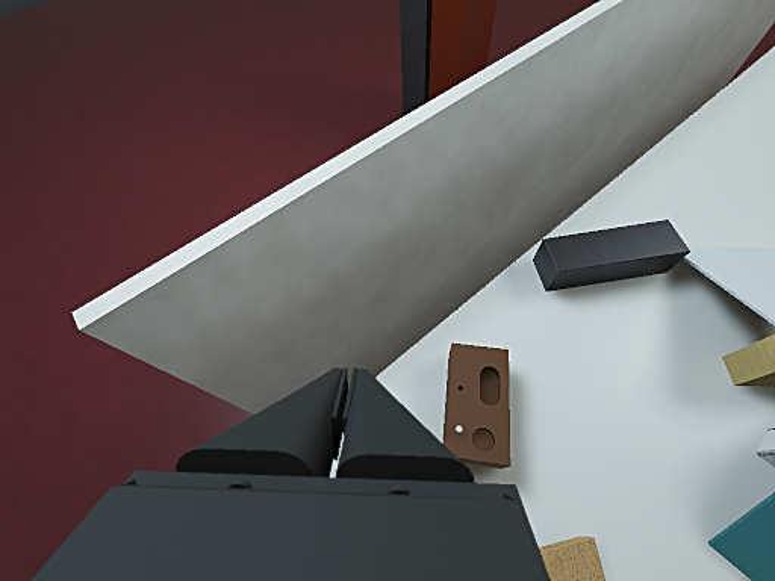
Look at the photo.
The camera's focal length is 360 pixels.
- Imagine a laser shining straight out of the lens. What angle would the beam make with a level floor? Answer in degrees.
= 60
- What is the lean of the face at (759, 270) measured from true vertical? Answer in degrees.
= 62
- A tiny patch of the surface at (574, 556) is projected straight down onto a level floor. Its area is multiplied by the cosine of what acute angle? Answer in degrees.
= 48
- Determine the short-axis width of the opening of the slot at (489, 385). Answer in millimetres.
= 20
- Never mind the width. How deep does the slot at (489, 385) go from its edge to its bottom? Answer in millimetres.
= 13
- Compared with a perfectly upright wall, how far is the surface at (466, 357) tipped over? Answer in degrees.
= 90
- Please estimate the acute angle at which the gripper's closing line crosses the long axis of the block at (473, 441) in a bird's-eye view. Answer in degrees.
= 83
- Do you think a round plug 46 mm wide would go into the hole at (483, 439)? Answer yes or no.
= no
